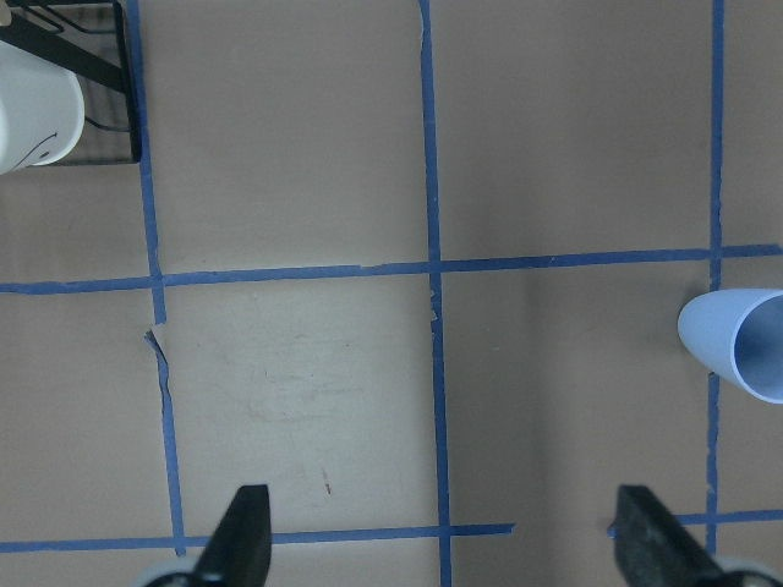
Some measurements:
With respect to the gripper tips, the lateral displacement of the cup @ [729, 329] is 8.6 in to the right.
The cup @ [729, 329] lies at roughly 15.5 in from the camera.
